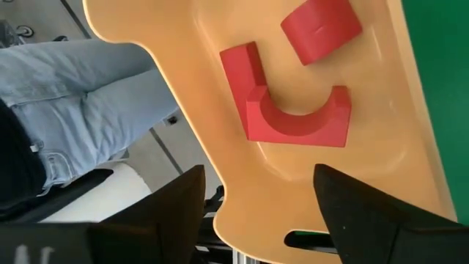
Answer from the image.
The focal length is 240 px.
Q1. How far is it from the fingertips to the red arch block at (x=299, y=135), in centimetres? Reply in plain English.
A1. The red arch block at (x=299, y=135) lies roughly 6.4 centimetres from the fingertips.

